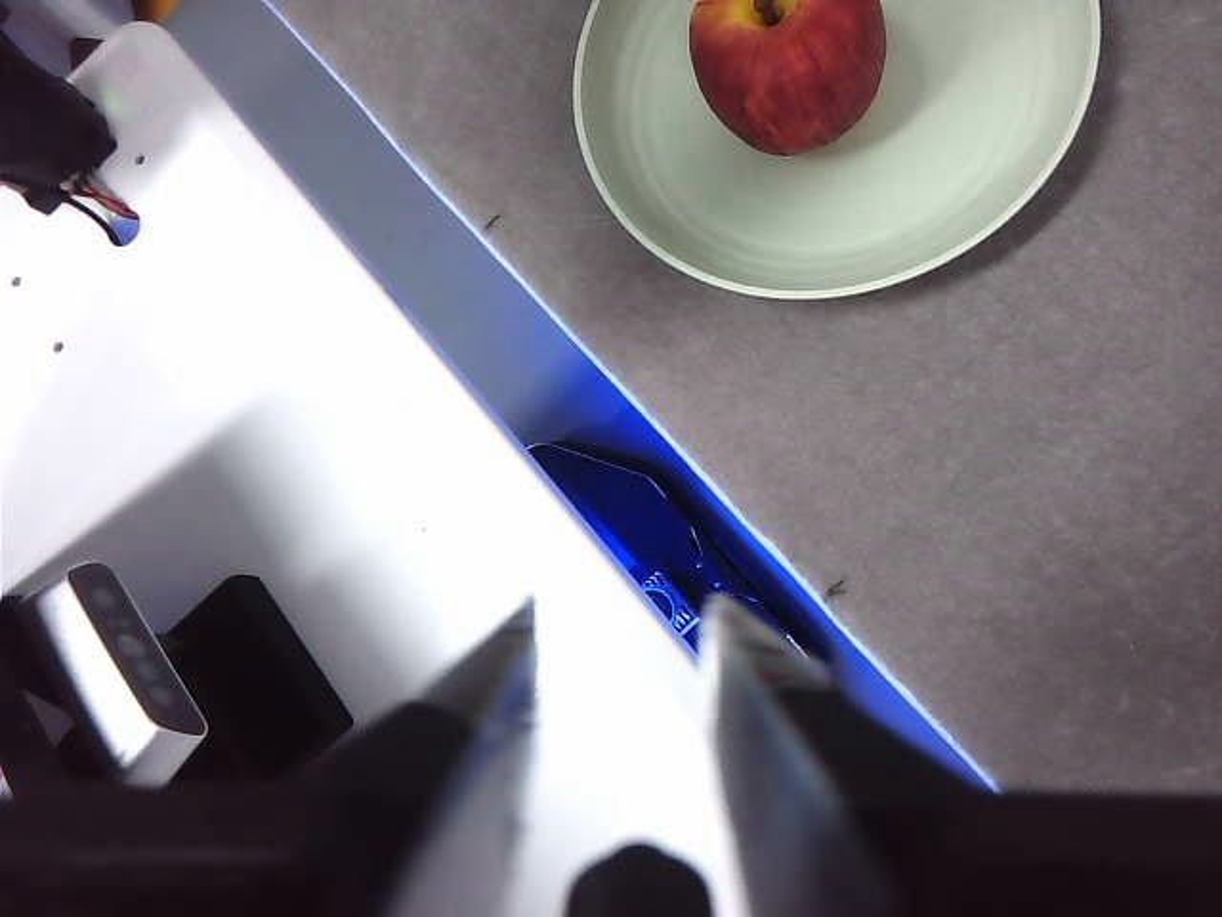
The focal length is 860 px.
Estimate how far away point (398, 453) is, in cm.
38.1
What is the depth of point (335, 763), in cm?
7.7
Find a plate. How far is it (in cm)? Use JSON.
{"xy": [974, 119], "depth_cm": 34.0}
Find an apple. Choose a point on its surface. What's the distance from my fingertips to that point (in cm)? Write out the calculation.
Where the fingertips would meet: pixel (625, 621), depth ~ 13.4 cm
Apple: pixel (787, 67), depth ~ 30.1 cm
Ahead = object depth - fingertip depth = 30.1 - 13.4 = 16.7 cm
Right of the fingertips ~ 5.6 cm
Down from the fingertips ~ -16.1 cm
Distance = sqrt(ahead**2 + right**2 + down**2) = sqrt(16.7**2 + 5.6**2 + (-16.1)**2) = 23.9 cm
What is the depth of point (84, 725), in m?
0.297
